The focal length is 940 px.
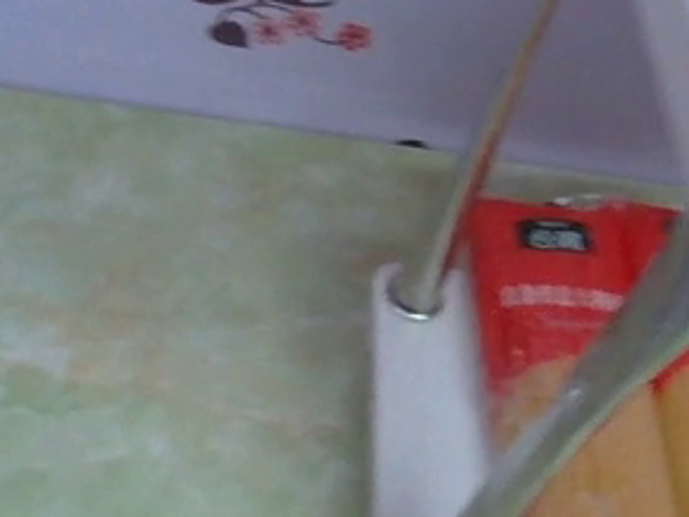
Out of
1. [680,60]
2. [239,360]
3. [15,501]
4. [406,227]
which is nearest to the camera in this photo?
[680,60]

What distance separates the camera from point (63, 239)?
1.779 ft

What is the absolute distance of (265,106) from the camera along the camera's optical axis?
2.030ft

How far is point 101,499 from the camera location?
1.480ft

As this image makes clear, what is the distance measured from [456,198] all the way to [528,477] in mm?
179

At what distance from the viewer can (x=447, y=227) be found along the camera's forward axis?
1.409ft

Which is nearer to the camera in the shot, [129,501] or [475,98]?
[129,501]

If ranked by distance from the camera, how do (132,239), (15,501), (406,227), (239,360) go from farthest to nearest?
(406,227)
(132,239)
(239,360)
(15,501)

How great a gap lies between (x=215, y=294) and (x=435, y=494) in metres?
0.189

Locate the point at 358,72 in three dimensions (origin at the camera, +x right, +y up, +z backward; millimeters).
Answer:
(10, 116, -594)

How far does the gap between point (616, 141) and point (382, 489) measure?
0.332 meters

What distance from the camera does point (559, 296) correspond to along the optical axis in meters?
0.448

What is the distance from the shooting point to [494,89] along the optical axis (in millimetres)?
369

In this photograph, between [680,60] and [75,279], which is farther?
[75,279]

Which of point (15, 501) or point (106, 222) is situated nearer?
point (15, 501)

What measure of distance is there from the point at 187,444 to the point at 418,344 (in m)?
0.129

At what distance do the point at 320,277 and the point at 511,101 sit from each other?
214 mm

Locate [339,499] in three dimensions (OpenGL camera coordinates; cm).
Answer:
(-0.2, -12.3, -47.2)

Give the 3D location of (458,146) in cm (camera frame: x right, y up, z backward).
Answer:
(7.8, 7.5, -63.8)

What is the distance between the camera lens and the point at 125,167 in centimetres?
58.2

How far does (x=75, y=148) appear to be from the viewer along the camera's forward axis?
58.5cm

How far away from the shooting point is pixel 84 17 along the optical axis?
1.873ft

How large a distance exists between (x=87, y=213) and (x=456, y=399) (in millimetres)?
252
